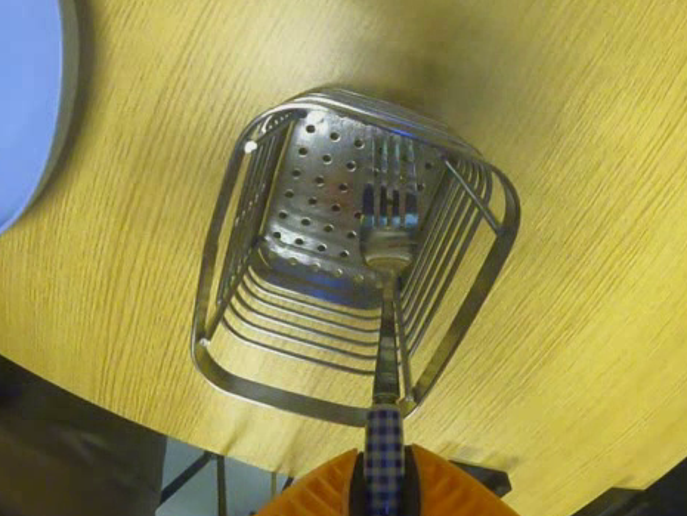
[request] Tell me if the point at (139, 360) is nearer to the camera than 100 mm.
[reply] Nope.
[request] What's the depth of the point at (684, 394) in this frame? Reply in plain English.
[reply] 268 mm or so.
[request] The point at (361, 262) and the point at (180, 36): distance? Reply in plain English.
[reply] Straight line: 149 mm.
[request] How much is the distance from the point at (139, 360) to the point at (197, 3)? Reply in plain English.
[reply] It comes to 229 mm.
